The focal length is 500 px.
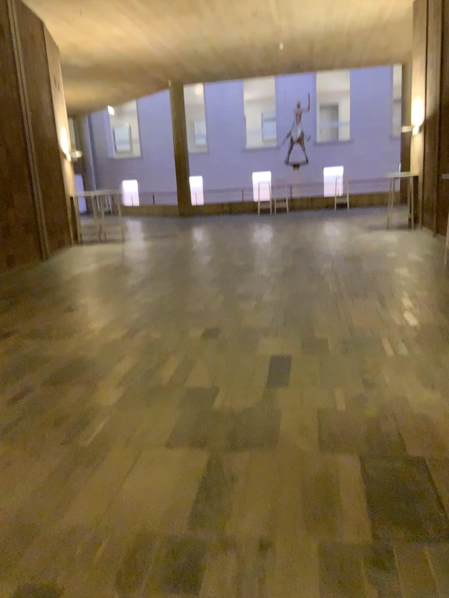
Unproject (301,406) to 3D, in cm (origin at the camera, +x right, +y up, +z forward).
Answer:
(45, -66, 288)

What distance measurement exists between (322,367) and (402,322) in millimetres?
1228

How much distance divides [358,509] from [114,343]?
270 cm

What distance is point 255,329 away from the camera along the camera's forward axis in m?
4.37

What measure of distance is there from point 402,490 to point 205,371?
169 centimetres

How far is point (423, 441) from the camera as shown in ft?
8.05

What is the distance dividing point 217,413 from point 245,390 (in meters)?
0.35

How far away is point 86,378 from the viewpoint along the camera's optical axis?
11.5ft

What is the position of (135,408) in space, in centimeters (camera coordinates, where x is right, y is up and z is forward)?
(-53, -70, 299)

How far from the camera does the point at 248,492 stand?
212cm

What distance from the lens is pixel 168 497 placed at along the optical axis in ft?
6.95

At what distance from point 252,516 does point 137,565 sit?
1.55 feet

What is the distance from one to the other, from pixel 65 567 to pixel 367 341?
2781 millimetres

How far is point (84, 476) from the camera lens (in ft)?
7.60

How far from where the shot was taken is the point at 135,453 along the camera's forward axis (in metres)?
2.50

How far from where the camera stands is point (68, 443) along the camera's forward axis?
8.61 feet

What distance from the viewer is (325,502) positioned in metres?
2.03

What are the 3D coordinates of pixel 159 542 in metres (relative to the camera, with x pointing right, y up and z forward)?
(-0.24, -0.93, 1.86)
